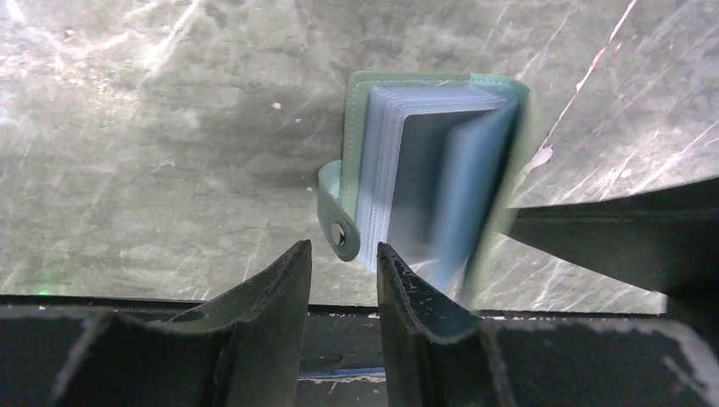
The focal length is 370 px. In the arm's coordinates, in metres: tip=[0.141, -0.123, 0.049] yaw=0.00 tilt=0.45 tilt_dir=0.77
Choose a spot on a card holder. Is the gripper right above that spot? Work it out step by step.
Card holder: at (337, 188)
Going straight down, the gripper lands at: (335, 231)
Error right in the picture ≈ 0.009 m
Error up in the picture ≈ 0.003 m
Picture right, in the arm's axes = (cos(yaw), sin(yaw)) = (cos(0.00), sin(0.00)) = (1.000, 0.000)
Picture up, in the arm's axes = (-sin(yaw), cos(yaw)) = (0.000, 1.000)
Move = error right × picture right + error up × picture up = 0.009 × (1.000, 0.000) + 0.003 × (0.000, 1.000) = (0.009, 0.003) m
Goal = tip + move = (0.141, -0.123) + (0.009, 0.003) = (0.150, -0.120) m
Length of the move = √(0.009² + 0.003²) = 0.009 m
Lined up (within 0.02 m)? 0.009 < 0.02, so yes
